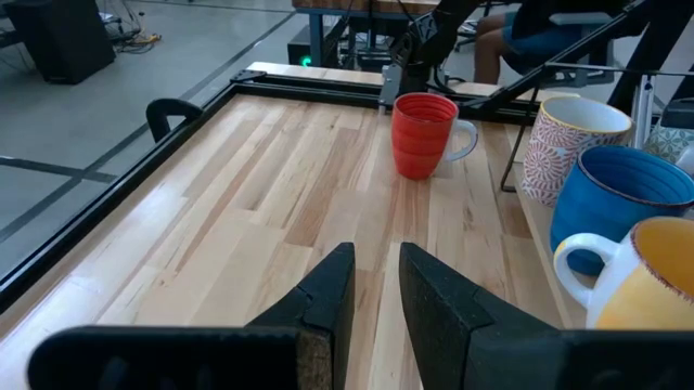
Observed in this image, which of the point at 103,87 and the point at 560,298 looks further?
the point at 103,87

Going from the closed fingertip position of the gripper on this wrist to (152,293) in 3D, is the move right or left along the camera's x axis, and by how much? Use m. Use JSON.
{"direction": "left", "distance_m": 0.216}

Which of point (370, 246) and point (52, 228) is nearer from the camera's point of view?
point (370, 246)

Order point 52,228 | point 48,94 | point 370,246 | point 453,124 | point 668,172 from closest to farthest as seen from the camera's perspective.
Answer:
point 668,172, point 370,246, point 453,124, point 52,228, point 48,94

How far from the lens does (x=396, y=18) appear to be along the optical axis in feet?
5.102

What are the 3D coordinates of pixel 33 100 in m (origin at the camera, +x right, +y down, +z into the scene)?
(-2.361, -0.731, 2.595)

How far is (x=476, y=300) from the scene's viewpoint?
6.9 cm

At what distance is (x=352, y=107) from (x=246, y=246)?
392 millimetres

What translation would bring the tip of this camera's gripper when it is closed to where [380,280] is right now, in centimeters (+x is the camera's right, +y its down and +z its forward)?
(2.3, 7.1, 27.4)

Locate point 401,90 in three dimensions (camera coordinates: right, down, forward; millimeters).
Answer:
(100, -206, 672)

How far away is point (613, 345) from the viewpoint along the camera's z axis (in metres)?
0.036

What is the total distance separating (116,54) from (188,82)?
1158 millimetres

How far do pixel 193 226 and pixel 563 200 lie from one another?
0.414 metres

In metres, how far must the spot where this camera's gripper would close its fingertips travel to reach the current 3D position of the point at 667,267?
0.264

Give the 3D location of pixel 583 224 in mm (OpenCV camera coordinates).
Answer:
(211, 24, 313)

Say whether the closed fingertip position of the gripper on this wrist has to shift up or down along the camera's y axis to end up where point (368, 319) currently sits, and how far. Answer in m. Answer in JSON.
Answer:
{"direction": "down", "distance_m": 0.101}

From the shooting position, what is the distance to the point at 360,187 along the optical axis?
506 millimetres

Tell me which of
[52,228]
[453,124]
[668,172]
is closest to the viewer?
[668,172]

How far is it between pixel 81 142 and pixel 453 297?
271.1 cm

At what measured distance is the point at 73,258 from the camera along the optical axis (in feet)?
1.297

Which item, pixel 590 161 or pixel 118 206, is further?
pixel 118 206

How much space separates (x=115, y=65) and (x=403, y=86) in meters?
3.481

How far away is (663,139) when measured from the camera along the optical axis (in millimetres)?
359

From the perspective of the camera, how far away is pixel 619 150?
32.2 cm

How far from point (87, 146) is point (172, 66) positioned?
1356 millimetres

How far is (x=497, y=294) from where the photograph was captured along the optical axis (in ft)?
1.224

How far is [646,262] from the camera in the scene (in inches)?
8.48
